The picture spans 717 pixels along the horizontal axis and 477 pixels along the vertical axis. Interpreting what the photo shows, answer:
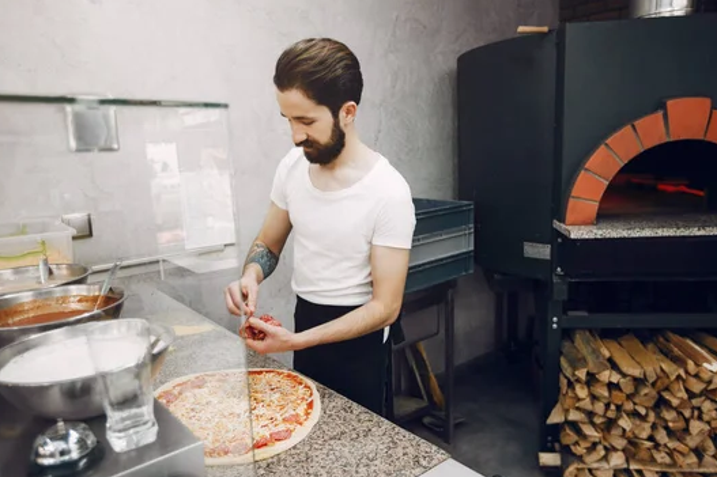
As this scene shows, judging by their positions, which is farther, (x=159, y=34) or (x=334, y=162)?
(x=159, y=34)

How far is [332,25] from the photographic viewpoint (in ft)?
9.14

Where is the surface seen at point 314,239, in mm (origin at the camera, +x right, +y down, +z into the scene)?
(-146, 5, 1780)

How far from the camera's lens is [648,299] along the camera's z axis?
3457 mm

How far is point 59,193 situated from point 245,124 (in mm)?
1256

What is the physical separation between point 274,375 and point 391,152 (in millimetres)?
1984

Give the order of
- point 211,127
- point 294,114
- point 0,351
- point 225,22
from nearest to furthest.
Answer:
1. point 0,351
2. point 211,127
3. point 294,114
4. point 225,22

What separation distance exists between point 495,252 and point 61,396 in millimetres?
2661

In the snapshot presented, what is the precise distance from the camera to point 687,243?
2.37 meters

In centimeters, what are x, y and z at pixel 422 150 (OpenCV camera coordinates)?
(41, -57, 337)

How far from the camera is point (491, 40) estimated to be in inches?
144

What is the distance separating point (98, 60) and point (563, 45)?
200 cm

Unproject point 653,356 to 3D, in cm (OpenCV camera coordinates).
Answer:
(142, 57, 246)

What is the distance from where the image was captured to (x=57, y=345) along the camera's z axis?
83 centimetres

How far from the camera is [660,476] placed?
2.49 meters

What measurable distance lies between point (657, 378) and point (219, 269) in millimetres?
2089

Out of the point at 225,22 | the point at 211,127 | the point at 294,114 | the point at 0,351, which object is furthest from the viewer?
the point at 225,22

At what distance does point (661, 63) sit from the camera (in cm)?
238

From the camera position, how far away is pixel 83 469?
0.59 metres

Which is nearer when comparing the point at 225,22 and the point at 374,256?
the point at 374,256

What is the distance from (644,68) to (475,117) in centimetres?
97

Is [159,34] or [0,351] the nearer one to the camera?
[0,351]

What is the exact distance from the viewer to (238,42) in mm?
2437
